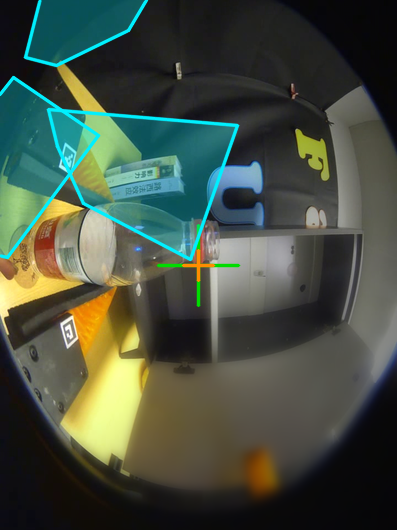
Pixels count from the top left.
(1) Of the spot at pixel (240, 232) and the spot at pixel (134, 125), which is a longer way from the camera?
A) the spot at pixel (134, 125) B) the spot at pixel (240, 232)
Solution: A) the spot at pixel (134, 125)
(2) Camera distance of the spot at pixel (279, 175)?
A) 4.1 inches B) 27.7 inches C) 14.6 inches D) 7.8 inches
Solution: B) 27.7 inches
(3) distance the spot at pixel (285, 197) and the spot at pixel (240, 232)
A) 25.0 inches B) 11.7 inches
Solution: A) 25.0 inches
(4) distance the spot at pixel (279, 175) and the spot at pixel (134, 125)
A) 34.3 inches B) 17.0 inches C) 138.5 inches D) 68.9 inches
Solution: A) 34.3 inches
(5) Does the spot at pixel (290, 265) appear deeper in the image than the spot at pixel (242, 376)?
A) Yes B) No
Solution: A) Yes
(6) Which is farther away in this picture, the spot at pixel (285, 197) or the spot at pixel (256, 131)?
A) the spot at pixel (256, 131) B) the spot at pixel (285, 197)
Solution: B) the spot at pixel (285, 197)
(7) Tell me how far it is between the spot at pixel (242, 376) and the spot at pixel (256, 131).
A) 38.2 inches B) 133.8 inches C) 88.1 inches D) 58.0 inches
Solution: A) 38.2 inches
